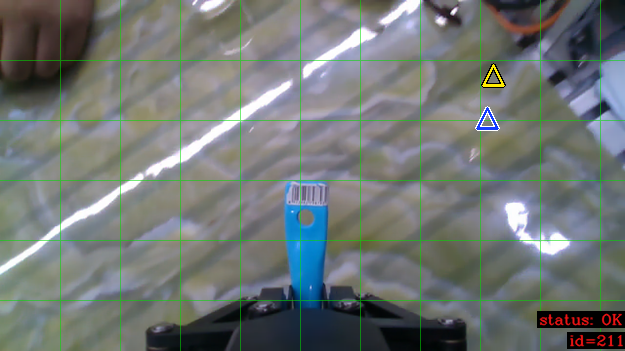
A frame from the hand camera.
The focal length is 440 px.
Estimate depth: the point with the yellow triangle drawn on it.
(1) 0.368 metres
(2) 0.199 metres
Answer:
(1) 0.368 metres
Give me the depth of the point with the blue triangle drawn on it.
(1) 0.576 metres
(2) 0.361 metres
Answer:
(2) 0.361 metres
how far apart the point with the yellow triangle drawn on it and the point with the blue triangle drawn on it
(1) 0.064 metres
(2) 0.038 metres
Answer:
(2) 0.038 metres
